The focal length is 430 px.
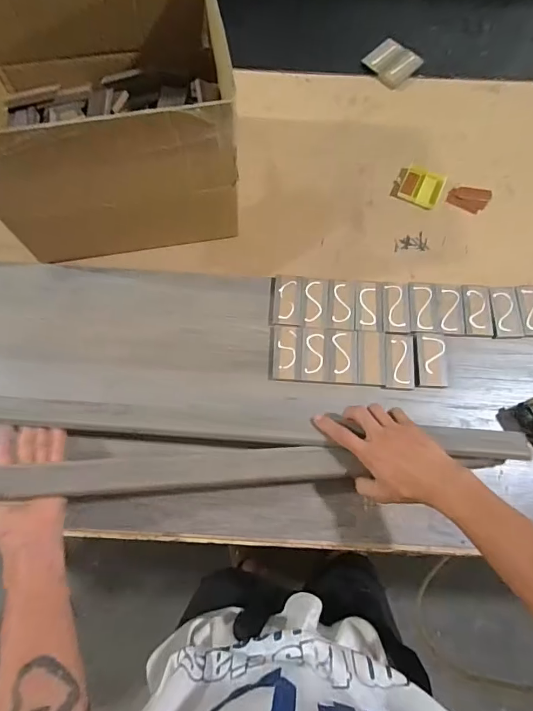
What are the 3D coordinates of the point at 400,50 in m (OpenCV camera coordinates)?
(0.247, -0.563, 0.792)

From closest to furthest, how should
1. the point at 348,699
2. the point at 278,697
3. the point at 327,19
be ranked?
the point at 278,697, the point at 348,699, the point at 327,19

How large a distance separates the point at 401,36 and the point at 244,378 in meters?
0.761

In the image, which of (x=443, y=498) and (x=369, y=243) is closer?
(x=443, y=498)

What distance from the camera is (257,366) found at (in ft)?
2.014

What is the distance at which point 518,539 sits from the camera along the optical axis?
1.321 ft

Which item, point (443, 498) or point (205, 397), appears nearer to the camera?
point (443, 498)

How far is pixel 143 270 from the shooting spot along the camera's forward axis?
2.177ft

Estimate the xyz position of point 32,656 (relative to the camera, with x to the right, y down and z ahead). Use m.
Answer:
(-0.212, 0.273, 0.387)

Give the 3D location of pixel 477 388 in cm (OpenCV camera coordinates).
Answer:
(30.4, 4.8, 61.8)

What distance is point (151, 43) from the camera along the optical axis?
1.995 ft

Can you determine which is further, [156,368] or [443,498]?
[156,368]

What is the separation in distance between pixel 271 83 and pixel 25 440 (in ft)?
2.333

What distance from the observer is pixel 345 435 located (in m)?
0.528

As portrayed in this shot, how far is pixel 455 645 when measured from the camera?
139.3 cm

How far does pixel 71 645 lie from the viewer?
40.5 cm

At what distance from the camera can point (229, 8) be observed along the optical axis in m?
0.998

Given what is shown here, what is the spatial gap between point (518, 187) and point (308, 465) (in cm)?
61.5

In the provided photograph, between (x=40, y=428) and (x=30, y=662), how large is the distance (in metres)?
0.260

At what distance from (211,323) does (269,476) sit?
9.52 inches

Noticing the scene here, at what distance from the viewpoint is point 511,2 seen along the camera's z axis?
87.7 centimetres

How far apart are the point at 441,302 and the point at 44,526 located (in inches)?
23.63

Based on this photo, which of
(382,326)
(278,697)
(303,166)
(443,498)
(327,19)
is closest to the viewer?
(278,697)
